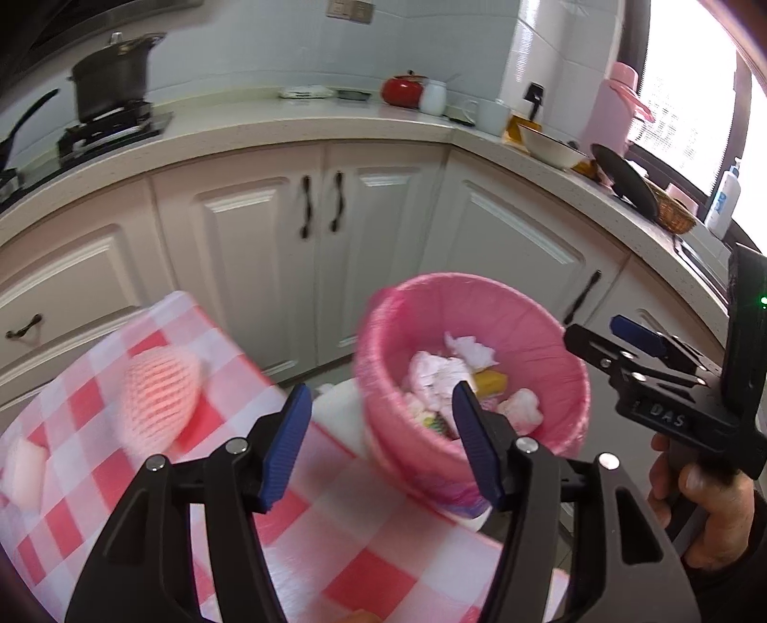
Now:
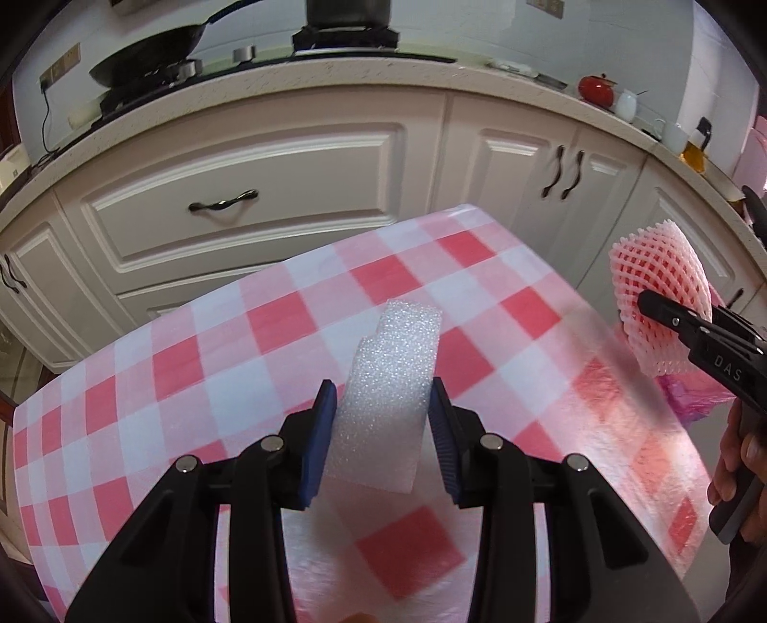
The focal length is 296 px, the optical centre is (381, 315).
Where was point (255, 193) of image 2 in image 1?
[39, 316]
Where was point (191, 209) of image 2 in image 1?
[8, 336]
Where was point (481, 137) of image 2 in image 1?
[199, 204]
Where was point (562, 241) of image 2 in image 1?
[358, 274]
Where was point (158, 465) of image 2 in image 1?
out of view
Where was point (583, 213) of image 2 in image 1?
[374, 237]
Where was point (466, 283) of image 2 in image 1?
hidden
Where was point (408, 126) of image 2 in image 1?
[122, 223]
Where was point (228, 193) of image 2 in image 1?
[25, 320]
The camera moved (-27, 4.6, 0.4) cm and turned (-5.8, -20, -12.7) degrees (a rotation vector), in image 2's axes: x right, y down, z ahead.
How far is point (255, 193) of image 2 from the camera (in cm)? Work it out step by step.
Same point in image 1: (39, 316)
Lens distortion: too large to triangulate
Depth by eye ≈ 42.4 cm
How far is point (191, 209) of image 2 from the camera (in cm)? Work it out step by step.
Same point in image 1: (8, 336)
Lens distortion: too large to triangulate
Depth by eye ≈ 40.6 cm
